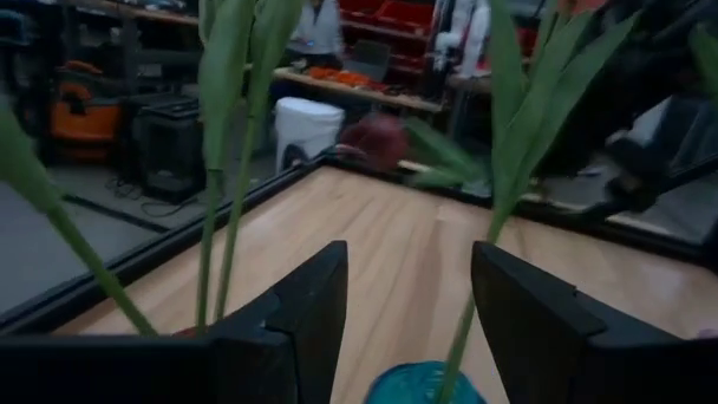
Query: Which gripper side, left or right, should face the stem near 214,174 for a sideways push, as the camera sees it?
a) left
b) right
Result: a
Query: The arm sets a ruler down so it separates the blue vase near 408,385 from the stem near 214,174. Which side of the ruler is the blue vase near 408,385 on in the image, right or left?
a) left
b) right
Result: b
